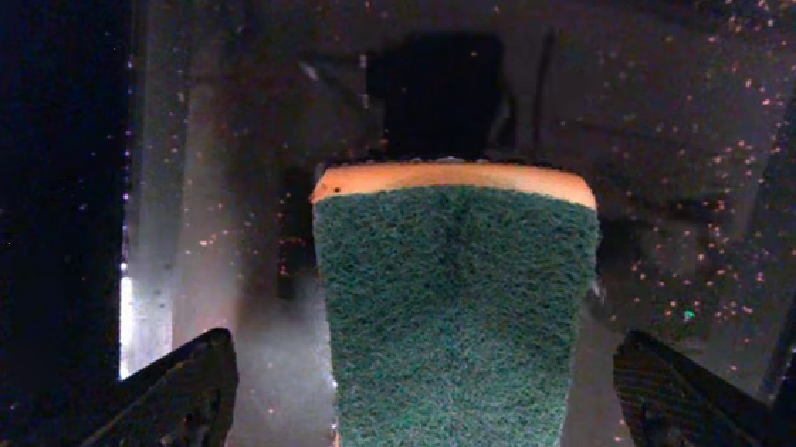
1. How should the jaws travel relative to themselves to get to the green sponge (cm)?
0.7 cm to the right, 1.6 cm up and 0.1 cm forward
